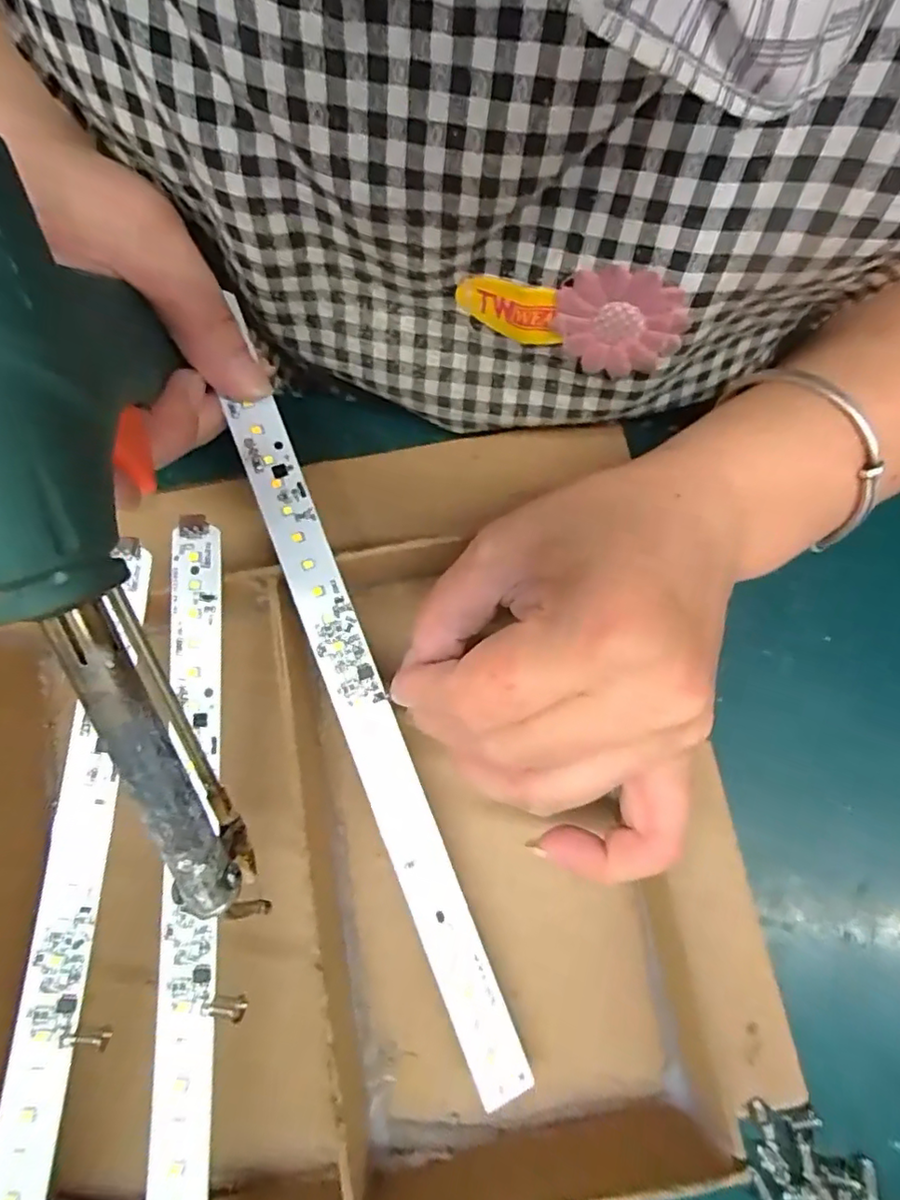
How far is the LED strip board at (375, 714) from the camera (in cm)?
19.6
